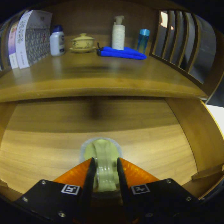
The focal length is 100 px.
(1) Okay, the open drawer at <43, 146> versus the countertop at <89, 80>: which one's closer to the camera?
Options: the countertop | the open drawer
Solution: the countertop
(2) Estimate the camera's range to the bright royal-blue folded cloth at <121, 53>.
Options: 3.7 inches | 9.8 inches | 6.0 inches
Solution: 9.8 inches
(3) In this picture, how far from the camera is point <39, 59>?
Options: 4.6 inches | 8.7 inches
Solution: 8.7 inches
